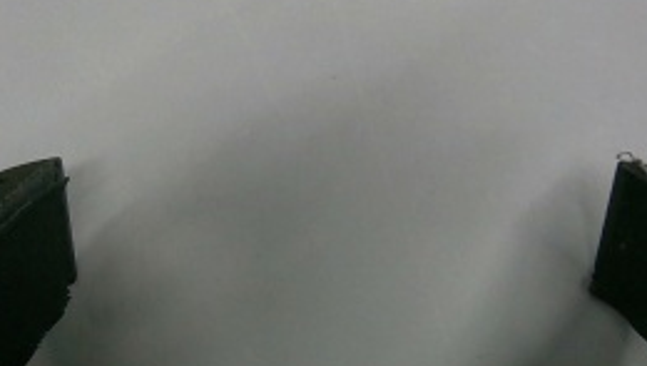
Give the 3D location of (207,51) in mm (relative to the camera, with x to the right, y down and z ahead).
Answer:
(-27, -30, 121)

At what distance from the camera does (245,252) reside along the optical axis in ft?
0.354

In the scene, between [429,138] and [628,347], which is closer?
[628,347]

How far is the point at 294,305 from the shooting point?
10.5cm

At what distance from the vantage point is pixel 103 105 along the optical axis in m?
0.117

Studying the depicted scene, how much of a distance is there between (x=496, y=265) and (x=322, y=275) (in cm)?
3.5

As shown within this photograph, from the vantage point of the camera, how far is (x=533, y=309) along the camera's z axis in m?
0.093

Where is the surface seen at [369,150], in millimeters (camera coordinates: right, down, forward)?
(10, -7, 117)

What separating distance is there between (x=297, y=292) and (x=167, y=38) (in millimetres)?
65

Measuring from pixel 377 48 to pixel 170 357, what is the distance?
7.8 cm

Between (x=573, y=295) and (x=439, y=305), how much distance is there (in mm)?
24

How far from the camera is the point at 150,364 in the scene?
87 millimetres

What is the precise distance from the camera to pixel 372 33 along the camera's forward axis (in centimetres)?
12.5

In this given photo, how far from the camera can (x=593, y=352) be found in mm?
92

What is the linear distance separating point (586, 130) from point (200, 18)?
8.7cm

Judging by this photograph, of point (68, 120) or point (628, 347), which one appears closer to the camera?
point (628, 347)

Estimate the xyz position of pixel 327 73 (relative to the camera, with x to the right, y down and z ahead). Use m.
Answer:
(0.001, -0.025, 0.122)

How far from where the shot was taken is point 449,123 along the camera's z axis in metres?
0.120

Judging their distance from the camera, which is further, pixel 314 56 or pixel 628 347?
pixel 314 56

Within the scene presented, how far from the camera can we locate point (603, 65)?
11.2 cm

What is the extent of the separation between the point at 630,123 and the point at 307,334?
0.073 metres
